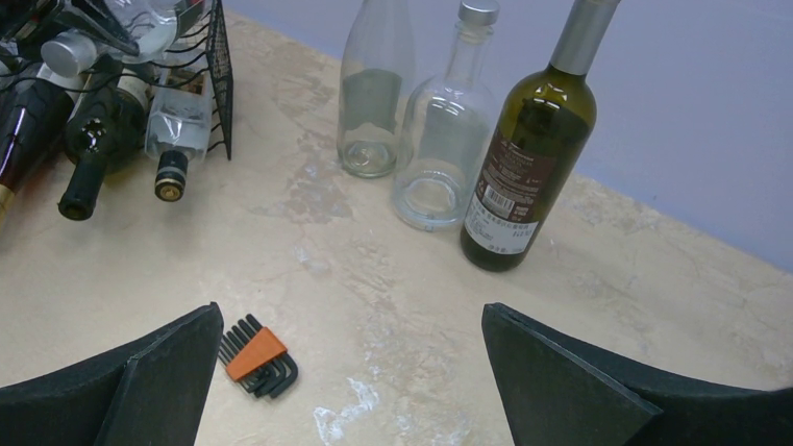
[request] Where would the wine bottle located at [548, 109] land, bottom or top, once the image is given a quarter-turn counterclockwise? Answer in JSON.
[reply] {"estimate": "top"}
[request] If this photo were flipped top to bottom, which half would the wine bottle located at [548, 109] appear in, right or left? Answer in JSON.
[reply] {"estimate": "right"}
